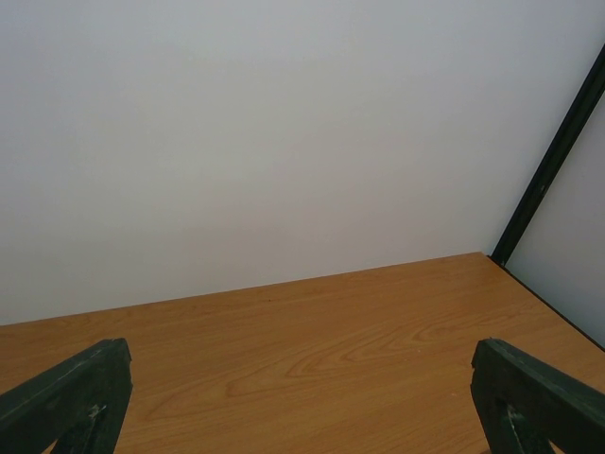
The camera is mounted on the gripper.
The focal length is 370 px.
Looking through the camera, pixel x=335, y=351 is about 597 millimetres away.
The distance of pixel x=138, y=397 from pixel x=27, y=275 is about 240 millimetres.
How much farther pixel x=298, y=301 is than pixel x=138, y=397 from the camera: 195 millimetres.
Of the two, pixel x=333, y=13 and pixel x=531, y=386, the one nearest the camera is pixel x=531, y=386.
